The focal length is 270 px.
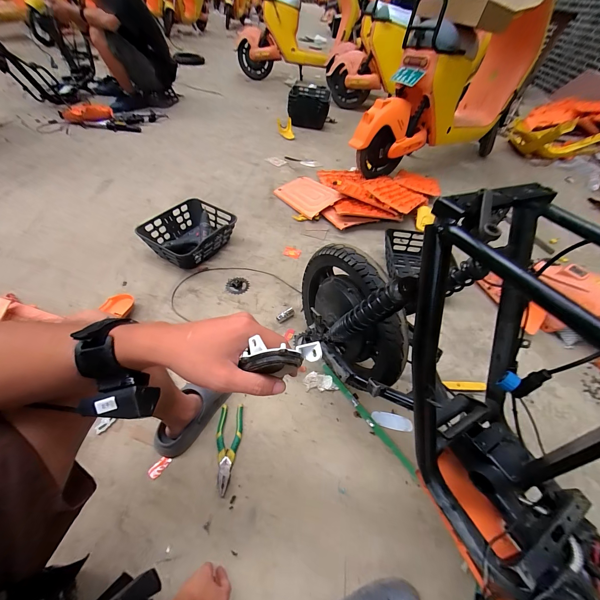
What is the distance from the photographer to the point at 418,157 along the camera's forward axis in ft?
6.768

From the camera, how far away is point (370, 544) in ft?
1.889

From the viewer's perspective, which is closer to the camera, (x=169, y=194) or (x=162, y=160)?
(x=169, y=194)

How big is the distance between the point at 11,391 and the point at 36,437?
8.5 cm

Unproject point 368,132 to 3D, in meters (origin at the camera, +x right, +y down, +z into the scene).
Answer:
(0.365, -0.893, 1.431)

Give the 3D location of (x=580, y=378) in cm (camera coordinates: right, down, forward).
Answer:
(95.2, 26.6, 91.1)

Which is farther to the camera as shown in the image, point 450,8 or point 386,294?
point 450,8

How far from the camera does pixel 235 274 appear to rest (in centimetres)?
107.0

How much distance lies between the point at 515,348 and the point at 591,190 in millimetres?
2434

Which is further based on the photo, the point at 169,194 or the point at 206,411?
the point at 169,194

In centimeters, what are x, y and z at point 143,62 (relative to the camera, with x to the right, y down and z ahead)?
(-119.8, -181.5, 204.6)

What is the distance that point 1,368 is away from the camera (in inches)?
9.69

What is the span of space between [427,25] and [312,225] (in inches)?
41.22

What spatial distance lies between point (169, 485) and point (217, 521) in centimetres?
13.8

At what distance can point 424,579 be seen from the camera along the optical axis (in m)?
0.547

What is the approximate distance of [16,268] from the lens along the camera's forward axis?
995 millimetres

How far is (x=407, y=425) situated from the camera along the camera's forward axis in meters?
0.749

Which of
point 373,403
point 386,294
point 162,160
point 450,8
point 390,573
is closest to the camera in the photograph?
point 386,294

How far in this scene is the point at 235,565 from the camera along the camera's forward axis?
539 millimetres

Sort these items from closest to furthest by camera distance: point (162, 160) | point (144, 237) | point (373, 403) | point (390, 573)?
point (390, 573) → point (373, 403) → point (144, 237) → point (162, 160)

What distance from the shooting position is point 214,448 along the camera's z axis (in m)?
0.660

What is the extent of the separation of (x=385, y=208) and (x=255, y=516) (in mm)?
1294

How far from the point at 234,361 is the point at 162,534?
577 mm
